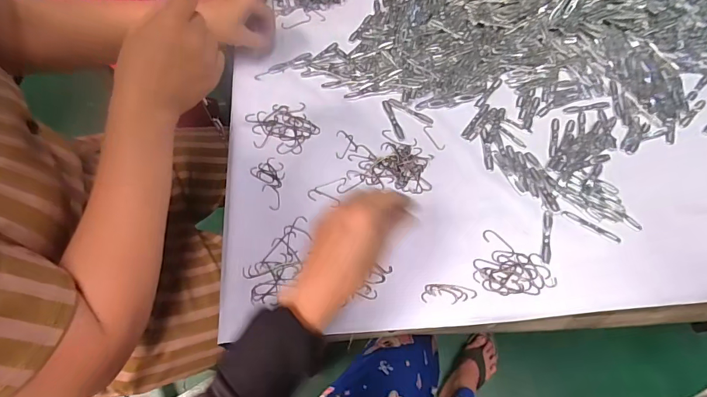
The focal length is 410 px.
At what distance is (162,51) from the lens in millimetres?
338

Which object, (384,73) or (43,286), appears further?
(384,73)

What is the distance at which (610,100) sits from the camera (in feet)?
1.89

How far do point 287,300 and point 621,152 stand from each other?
0.48 metres

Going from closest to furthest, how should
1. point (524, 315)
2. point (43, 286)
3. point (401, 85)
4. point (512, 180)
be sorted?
point (43, 286), point (524, 315), point (512, 180), point (401, 85)

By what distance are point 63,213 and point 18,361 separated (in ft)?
0.44

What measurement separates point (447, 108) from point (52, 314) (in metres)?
0.49

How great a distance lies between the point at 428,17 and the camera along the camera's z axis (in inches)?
24.90

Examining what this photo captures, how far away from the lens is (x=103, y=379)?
30.0 centimetres

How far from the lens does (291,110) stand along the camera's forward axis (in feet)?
1.82

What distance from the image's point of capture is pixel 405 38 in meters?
0.61

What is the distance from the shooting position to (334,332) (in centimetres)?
42.2

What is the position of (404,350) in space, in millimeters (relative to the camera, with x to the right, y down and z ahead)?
(75, 223, 594)

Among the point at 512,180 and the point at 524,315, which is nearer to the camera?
the point at 524,315

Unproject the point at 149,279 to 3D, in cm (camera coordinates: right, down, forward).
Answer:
(-16.8, 6.7, 33.5)

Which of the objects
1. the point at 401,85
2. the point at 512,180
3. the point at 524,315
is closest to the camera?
the point at 524,315

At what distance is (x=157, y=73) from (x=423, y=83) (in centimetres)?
35.9

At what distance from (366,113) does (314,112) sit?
71 mm

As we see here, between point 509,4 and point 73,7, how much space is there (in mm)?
613

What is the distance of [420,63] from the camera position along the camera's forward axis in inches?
23.28

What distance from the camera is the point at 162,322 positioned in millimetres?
465

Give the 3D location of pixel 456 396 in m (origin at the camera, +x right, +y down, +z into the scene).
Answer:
(0.239, 0.463, 0.946)

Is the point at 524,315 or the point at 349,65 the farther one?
the point at 349,65
